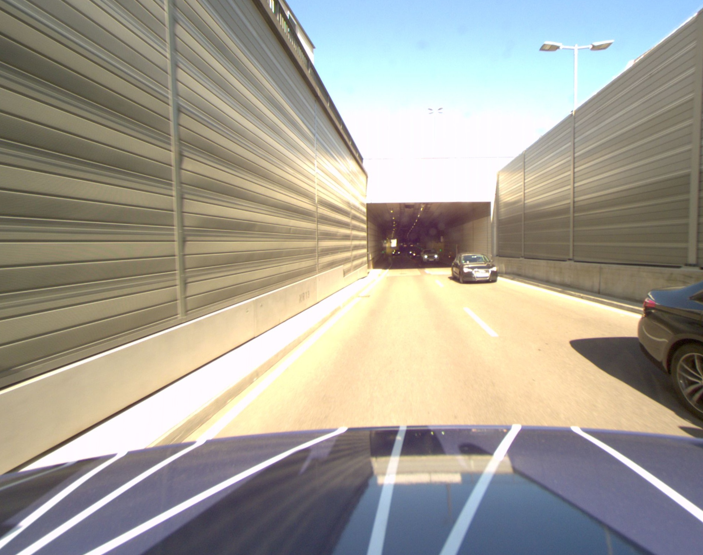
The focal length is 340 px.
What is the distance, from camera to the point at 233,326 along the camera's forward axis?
5.43m

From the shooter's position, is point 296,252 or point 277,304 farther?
point 296,252

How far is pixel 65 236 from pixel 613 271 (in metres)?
10.5

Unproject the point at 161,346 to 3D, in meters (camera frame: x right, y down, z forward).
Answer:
(-2.00, 0.73, 4.06)

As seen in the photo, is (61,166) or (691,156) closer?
(61,166)

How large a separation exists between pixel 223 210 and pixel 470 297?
8615 mm

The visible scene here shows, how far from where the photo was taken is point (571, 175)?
34.1ft

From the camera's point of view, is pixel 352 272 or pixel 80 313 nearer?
pixel 80 313

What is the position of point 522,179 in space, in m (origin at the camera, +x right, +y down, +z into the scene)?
(8.54, -4.82, 15.25)

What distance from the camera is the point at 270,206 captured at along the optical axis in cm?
678

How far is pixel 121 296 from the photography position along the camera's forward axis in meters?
3.55

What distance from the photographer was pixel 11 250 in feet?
8.74

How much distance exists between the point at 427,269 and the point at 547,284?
614 inches

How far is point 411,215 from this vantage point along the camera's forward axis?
33.6m

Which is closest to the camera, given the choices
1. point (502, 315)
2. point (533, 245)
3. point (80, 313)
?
point (80, 313)

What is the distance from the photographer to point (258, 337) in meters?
6.28

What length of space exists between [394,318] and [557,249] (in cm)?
761

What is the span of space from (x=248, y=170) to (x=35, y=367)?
3978 mm

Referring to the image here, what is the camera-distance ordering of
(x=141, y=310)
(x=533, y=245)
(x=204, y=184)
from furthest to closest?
1. (x=533, y=245)
2. (x=204, y=184)
3. (x=141, y=310)

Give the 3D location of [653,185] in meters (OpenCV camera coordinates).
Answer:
(6.92, -2.09, 6.57)

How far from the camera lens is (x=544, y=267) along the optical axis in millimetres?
12542

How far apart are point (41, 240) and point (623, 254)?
1059 cm

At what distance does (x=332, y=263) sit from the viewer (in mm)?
12099
